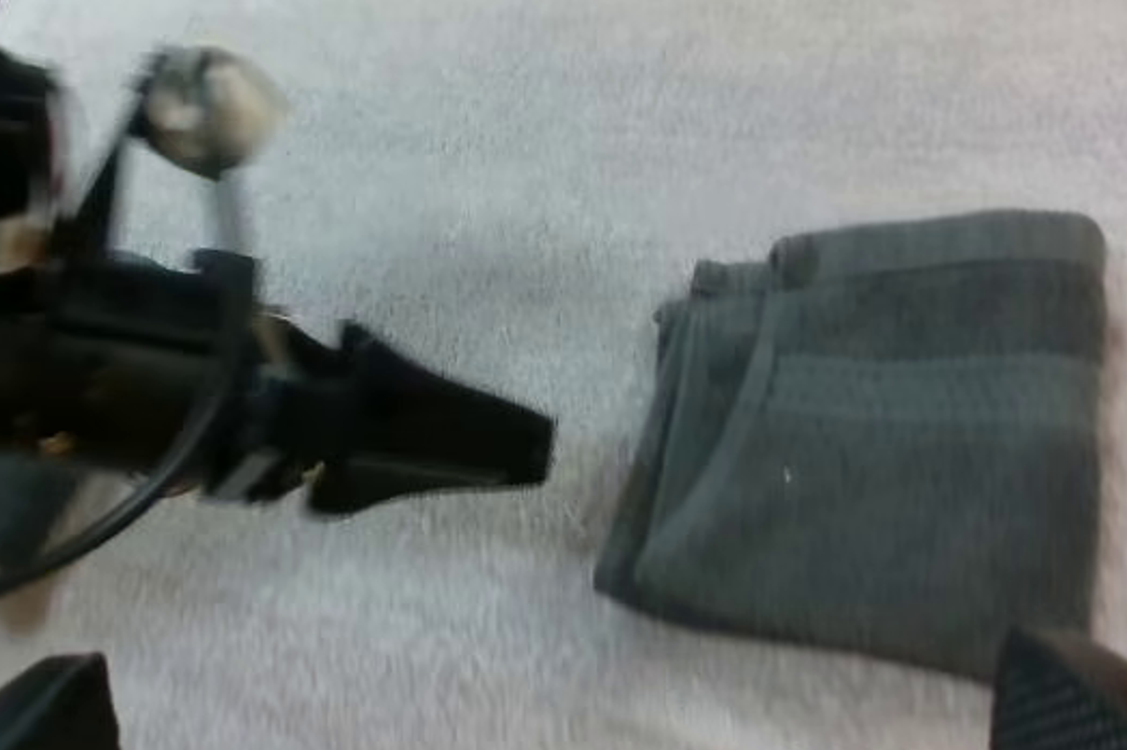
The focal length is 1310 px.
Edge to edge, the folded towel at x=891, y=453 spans 159 mm.
